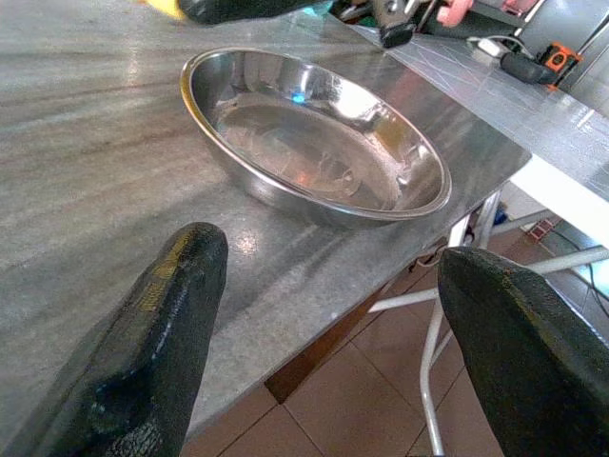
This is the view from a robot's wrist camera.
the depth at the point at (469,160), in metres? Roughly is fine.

0.35 metres

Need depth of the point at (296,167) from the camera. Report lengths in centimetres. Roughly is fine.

22 centimetres

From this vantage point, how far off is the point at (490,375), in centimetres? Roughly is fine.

8 centimetres

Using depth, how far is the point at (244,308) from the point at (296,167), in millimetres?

103 millimetres

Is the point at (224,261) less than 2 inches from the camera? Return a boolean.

false

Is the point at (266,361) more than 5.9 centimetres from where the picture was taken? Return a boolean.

true

